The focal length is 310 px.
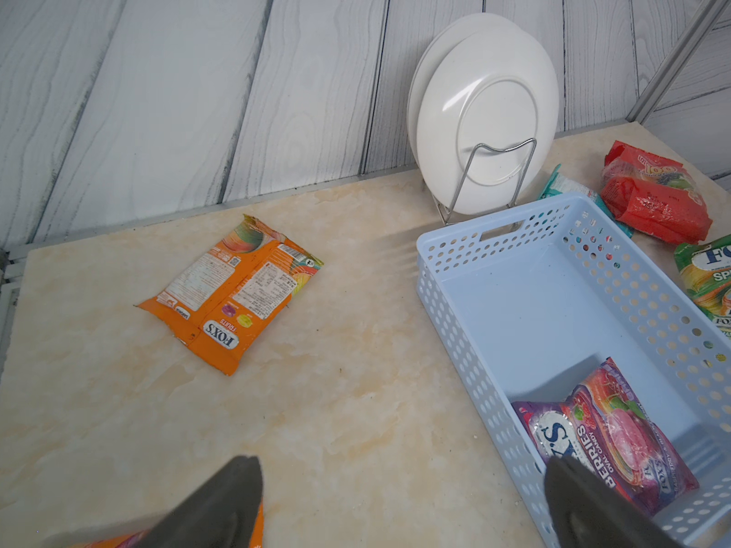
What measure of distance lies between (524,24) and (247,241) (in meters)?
0.474

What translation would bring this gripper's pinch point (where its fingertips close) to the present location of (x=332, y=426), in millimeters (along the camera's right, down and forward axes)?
(-41, 88, 211)

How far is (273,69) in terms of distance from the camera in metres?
0.389

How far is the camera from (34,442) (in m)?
0.298

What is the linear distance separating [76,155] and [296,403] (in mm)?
366

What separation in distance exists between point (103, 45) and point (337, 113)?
24.4 centimetres

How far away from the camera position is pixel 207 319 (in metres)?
0.347

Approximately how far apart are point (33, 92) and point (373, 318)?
15.77 inches

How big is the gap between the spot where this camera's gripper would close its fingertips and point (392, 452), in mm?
225

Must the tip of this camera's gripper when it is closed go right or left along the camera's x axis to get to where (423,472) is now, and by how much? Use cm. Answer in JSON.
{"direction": "right", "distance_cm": 4.7}

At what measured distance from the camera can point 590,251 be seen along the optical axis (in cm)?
37.8

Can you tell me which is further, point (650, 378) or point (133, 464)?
point (650, 378)

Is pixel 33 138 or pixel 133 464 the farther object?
pixel 33 138

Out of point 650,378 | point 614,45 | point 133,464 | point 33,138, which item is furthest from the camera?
point 614,45

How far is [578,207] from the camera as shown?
1.248ft

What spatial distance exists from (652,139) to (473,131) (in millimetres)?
544

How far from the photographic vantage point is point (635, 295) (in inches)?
13.29

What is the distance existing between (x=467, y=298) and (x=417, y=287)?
6.5 centimetres

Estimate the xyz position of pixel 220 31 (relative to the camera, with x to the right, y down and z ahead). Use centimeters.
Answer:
(-15.1, -24.0, 35.3)

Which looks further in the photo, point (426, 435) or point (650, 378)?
point (650, 378)

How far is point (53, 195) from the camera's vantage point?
0.404m

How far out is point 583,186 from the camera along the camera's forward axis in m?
0.480

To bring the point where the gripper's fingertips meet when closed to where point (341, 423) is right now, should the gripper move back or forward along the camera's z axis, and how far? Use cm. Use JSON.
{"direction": "forward", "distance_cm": 21.2}

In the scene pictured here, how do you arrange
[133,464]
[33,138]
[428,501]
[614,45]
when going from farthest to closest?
1. [614,45]
2. [33,138]
3. [133,464]
4. [428,501]

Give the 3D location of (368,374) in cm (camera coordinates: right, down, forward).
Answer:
(0.4, 10.3, 33.1)

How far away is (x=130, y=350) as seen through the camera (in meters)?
0.346

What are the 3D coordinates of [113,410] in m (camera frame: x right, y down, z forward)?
(-0.241, 0.124, 0.312)
